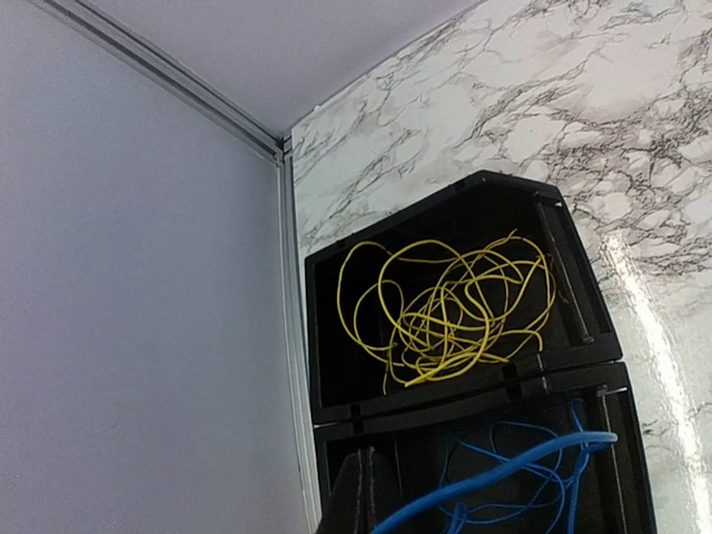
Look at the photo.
Q1. How far does the surface at (284, 148) sit from the surface at (325, 471) in metres?
A1. 0.474 m

Q2. So how far away from us is the surface at (127, 258) in this picture in metres?
A2. Depth: 0.305 m.

Q3. Need depth of the surface at (130, 243) from the camera. Answer in metres.
A3. Its depth is about 0.313 m.

Q4. Please report the distance between the lens and the surface at (325, 471). Answer in metres.
A4. The camera is 0.200 m from the surface at (325, 471).

